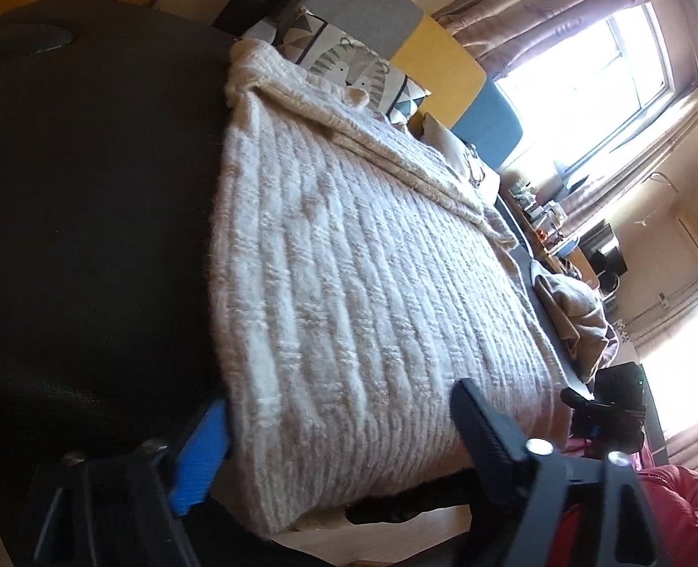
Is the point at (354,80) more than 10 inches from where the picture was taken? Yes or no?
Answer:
Yes
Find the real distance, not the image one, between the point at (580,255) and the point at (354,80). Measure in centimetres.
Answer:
I'd say 239.1 centimetres.
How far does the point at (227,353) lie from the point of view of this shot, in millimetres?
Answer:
Somewhere near 103 millimetres.
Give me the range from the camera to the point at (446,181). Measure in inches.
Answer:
That's 14.5 inches.
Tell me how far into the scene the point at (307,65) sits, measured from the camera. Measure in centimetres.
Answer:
Looks like 71.2 centimetres.
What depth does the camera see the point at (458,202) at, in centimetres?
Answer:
Around 39.1 centimetres.
